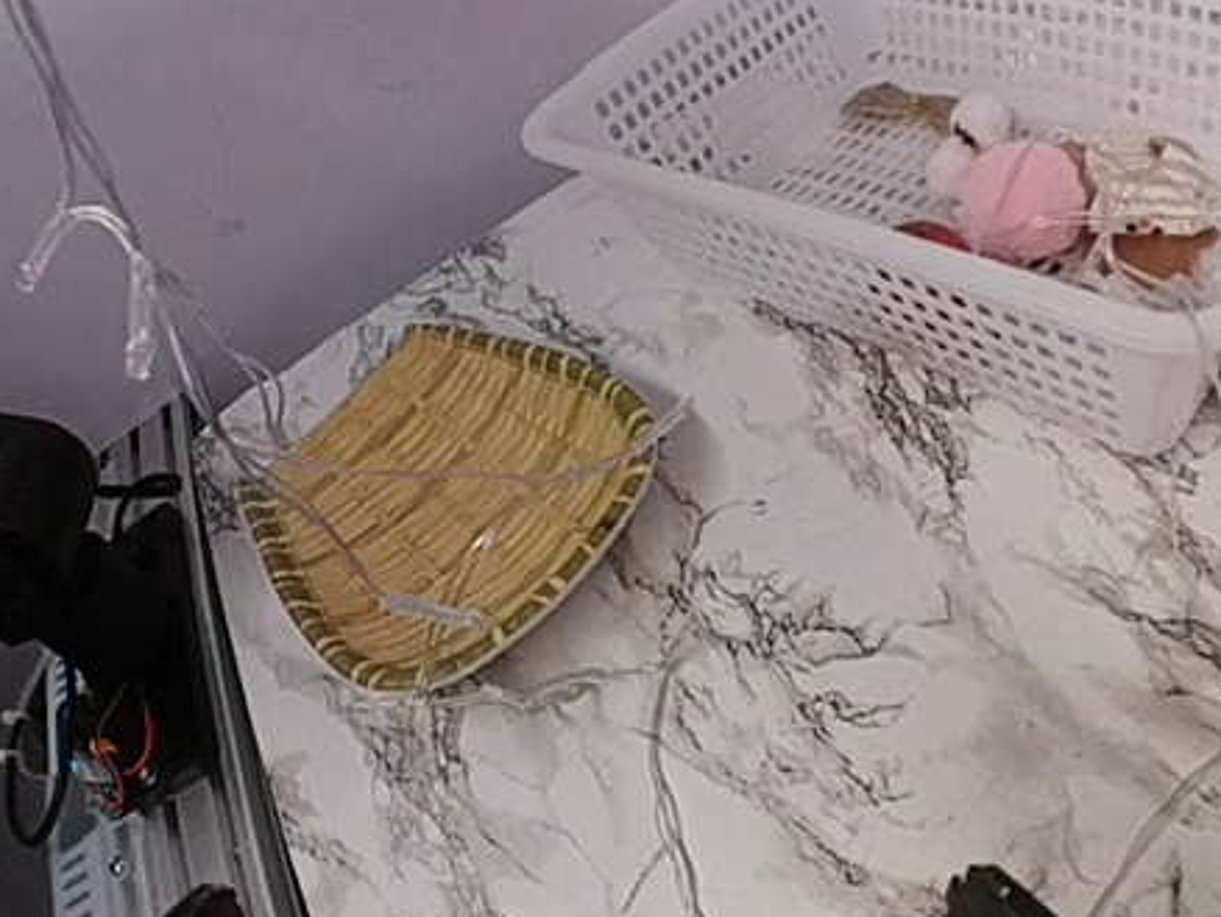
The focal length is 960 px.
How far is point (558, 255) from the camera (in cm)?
55.6
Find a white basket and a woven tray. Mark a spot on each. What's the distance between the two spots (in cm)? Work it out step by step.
White basket: pixel (1002, 154), depth ≈ 38.1 cm
Woven tray: pixel (461, 489), depth ≈ 44.3 cm
Difference across the image ≈ 28.1 cm
Depth difference = 44.3 − 38.1 = 6.2 cm
Straight-line distance = √(difference across the image² + depth difference²) = √(28.1² + 6.2²) = 28.8 cm
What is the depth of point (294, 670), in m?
0.419
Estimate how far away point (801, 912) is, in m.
0.267
